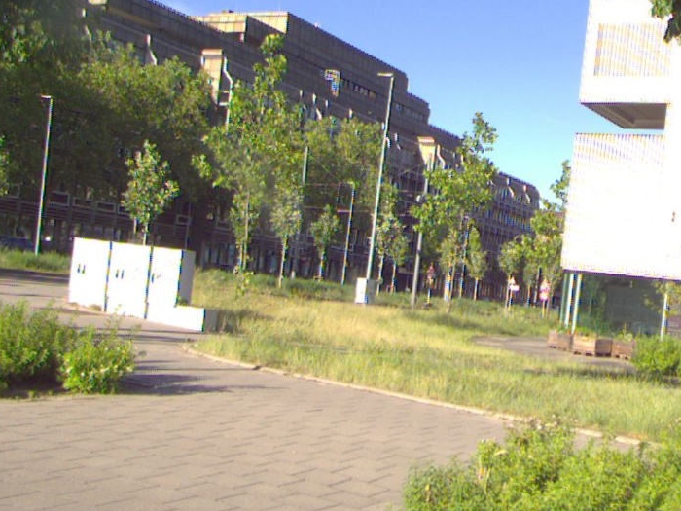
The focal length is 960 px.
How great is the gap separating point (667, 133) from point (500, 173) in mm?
7118

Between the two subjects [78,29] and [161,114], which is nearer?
[78,29]

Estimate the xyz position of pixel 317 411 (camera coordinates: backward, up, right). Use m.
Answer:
(-9.14, -1.42, -0.20)

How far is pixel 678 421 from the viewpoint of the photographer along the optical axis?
1050 centimetres

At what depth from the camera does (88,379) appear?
29.0 ft

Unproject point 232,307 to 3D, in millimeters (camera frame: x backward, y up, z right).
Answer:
(-25074, -1291, -2681)

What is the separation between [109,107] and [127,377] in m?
66.2

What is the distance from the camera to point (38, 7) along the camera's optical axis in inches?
371

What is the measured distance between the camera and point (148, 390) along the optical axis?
9739 millimetres

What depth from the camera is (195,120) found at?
8169 centimetres

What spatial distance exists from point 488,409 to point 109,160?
6574 cm

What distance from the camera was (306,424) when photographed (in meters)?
8.33

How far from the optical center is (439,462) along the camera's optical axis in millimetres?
7273

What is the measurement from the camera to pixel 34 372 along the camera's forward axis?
29.6 ft

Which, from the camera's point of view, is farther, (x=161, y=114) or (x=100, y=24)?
(x=161, y=114)

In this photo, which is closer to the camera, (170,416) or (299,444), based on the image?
(299,444)

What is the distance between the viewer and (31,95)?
6779 centimetres

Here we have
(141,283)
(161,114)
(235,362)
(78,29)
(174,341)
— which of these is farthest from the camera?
(161,114)

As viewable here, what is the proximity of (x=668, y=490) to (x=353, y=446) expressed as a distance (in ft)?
8.93

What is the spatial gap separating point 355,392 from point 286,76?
1747 cm

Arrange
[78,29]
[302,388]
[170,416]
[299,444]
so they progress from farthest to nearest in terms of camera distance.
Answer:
1. [302,388]
2. [78,29]
3. [170,416]
4. [299,444]

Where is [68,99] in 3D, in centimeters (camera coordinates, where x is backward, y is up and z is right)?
(-7341, 1069, -1926)

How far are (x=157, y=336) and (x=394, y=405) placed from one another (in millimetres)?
7071
